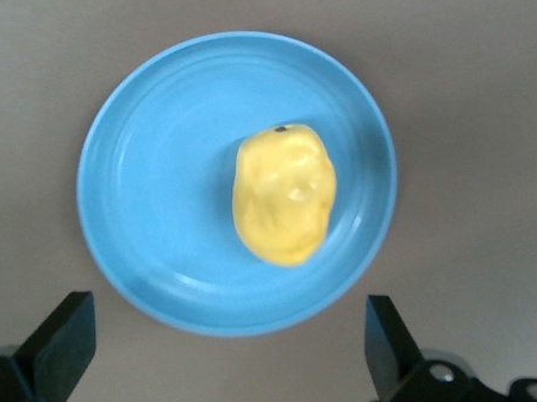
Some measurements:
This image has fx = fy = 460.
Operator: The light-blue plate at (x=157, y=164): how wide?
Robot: About 19.8 centimeters across.
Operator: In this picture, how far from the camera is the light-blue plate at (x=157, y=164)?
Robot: About 29.1 centimeters from the camera.
